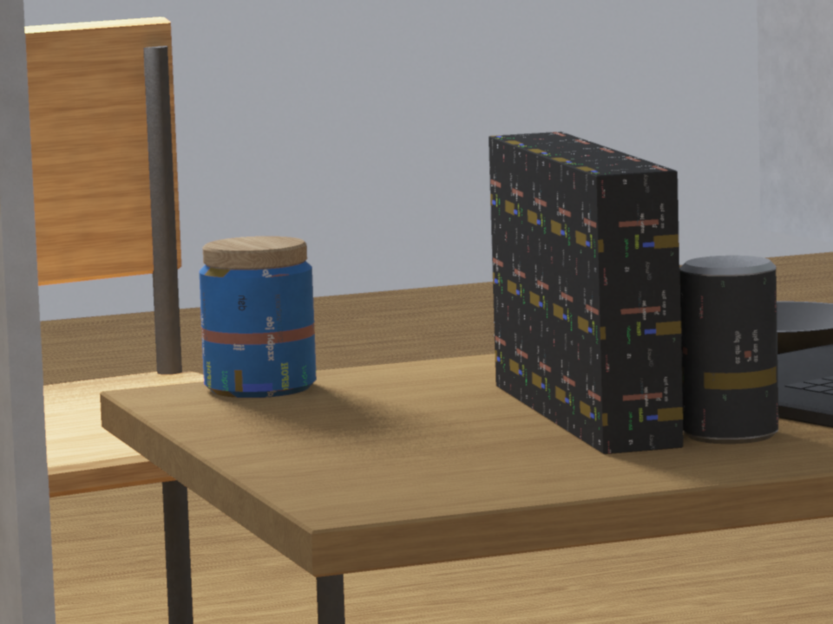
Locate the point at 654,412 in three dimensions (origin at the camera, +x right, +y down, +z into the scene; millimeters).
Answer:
(162, 69, 2271)

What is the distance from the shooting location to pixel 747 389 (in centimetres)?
227.9

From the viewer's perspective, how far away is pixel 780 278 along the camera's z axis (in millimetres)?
7159

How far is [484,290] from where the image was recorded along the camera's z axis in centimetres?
712.8

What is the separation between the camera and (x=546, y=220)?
2.360 m

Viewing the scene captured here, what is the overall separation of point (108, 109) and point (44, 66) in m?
0.088

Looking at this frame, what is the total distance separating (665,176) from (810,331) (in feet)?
1.279

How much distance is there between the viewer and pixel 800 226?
776.5 cm

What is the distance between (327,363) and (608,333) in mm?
4078

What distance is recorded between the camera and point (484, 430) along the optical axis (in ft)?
7.753

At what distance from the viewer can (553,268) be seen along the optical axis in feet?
7.717

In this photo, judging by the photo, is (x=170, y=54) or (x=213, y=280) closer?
(x=213, y=280)

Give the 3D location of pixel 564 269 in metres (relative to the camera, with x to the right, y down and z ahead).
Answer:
(0.103, -0.030, 2.325)

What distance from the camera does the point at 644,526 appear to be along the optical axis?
2145 millimetres

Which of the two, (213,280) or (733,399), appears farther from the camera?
(213,280)

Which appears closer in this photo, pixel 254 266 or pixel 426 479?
pixel 426 479

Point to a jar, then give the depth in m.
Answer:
(257, 317), 2.497 m

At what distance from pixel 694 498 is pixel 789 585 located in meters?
2.404
